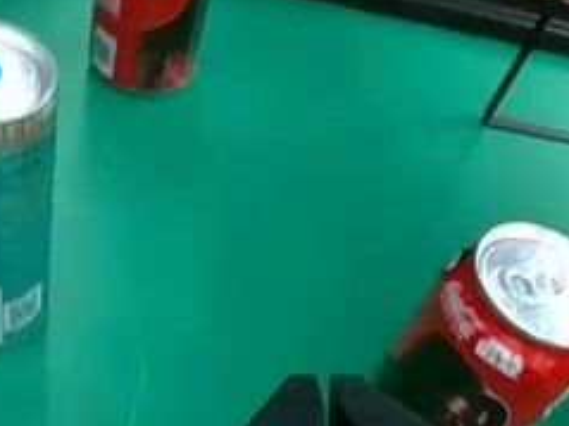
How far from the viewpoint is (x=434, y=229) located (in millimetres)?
461

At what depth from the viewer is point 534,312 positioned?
0.865ft

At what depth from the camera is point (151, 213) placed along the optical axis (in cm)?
41.3

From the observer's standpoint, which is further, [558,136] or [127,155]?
[558,136]

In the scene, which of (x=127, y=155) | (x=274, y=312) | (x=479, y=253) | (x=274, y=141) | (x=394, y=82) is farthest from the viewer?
(x=394, y=82)

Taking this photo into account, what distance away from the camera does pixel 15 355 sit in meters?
0.334

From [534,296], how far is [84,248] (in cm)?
22.0

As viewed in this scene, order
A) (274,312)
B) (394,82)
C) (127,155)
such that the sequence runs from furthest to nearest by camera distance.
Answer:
(394,82), (127,155), (274,312)

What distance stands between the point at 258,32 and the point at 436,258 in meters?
0.216

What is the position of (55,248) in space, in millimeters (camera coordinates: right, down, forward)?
(-114, 18, 381)

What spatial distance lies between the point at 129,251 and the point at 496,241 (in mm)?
190

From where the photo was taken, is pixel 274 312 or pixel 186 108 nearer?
pixel 274 312

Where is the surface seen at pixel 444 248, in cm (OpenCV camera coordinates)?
(9.2, 2.1, 45.2)

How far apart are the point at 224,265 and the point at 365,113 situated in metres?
0.175

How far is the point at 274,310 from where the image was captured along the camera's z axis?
0.388 meters

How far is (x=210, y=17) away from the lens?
21.88 inches

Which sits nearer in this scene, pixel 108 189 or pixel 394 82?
pixel 108 189

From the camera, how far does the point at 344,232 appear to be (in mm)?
440

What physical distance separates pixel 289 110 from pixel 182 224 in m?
0.130

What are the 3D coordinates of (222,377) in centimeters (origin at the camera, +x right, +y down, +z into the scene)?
(-2.9, 7.6, 35.4)

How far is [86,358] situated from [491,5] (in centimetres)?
45.9

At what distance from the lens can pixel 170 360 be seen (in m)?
0.352

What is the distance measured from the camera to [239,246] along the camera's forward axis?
41.3cm
